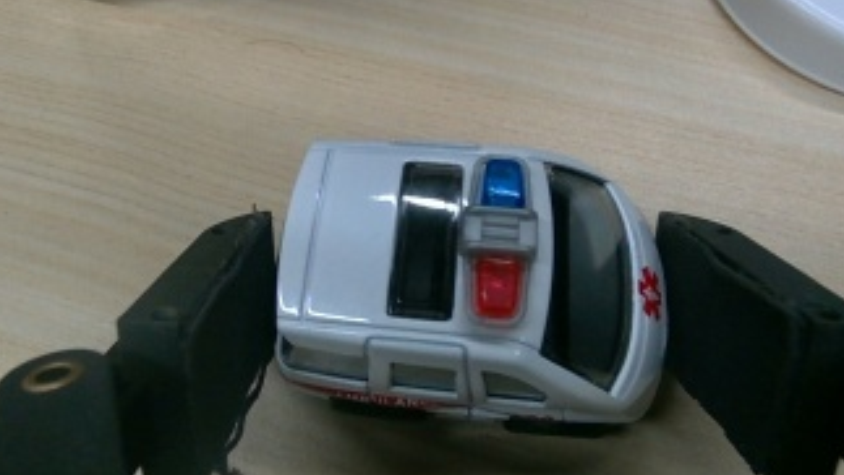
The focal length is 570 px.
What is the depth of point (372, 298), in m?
0.072
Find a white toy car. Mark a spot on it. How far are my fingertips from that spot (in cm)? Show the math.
Where the fingertips would meet: at (459, 244), depth ≈ 11.2 cm
White toy car: at (471, 306), depth ≈ 7.0 cm
Forward = object depth − fingertip depth = 7.0 − 11.2 = -4.2 cm
Right of the fingertips ≈ -0.2 cm
Down from the fingertips ≈ 0.5 cm
Straight-line distance = √(forward² + right² + down²) = √((-4.2)² + (-0.2)² + 0.5²) = 4.2 cm
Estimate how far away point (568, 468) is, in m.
0.097
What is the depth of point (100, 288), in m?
0.113
